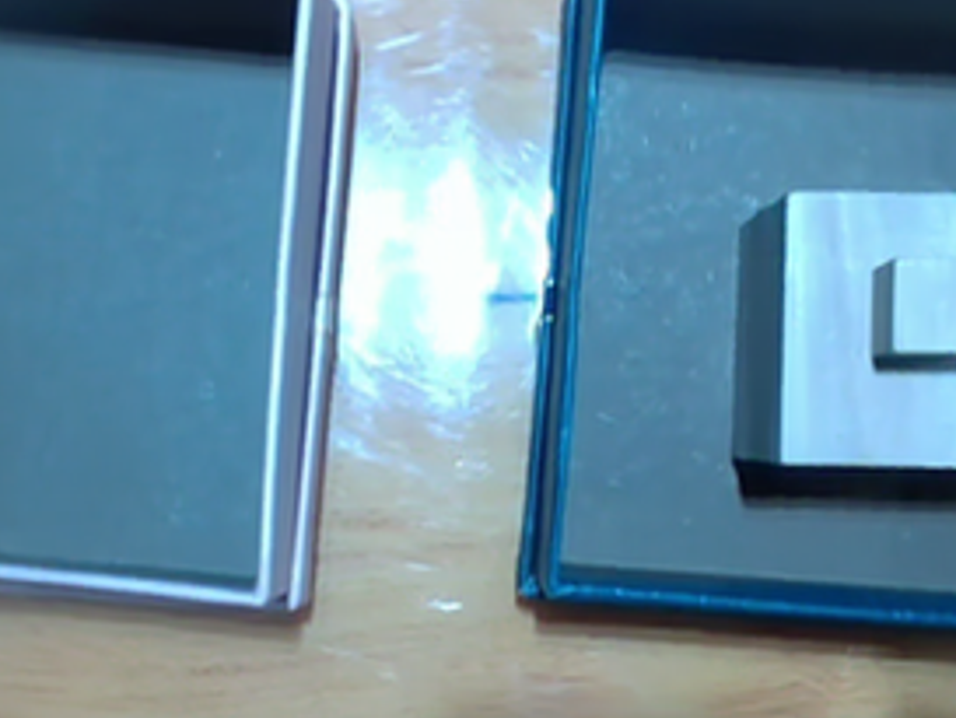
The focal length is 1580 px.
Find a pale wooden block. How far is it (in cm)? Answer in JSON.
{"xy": [891, 281], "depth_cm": 34.5}
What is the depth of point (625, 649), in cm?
42.8
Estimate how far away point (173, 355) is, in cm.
42.0
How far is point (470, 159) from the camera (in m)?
0.423
